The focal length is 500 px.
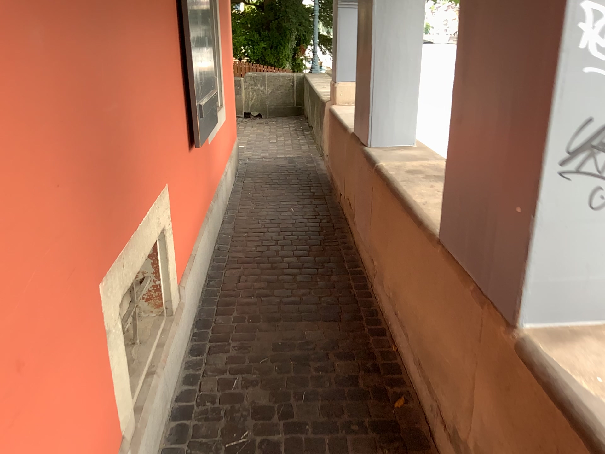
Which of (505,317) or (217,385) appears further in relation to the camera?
(217,385)

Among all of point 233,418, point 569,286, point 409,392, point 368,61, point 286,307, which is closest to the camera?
point 569,286

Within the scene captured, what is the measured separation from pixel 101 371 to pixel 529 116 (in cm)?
121

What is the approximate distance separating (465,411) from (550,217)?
2.27 ft

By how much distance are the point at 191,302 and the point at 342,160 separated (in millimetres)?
2053

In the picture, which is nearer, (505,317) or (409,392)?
(505,317)

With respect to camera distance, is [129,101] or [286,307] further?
[286,307]

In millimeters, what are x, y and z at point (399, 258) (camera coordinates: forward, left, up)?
(2254, -457, -137)

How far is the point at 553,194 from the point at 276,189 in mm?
3803

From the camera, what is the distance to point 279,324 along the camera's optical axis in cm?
257

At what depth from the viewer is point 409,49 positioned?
3.05 m

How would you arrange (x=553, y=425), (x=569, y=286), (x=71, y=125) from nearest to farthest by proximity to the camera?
(x=553, y=425) < (x=71, y=125) < (x=569, y=286)

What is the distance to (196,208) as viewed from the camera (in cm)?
292

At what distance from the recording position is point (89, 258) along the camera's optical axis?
123cm

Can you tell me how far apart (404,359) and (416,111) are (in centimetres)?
170

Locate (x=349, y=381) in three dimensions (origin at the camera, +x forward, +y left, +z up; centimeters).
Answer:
(215, -22, -66)

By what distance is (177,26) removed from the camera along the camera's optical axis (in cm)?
246

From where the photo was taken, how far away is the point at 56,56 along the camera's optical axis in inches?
41.8

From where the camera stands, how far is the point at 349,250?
11.3 ft

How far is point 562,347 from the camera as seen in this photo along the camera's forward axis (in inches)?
45.4

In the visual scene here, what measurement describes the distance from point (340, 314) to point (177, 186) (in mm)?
1066

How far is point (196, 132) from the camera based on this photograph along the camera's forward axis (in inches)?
118

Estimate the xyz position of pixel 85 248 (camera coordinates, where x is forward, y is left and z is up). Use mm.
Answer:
(1196, 505, -50)
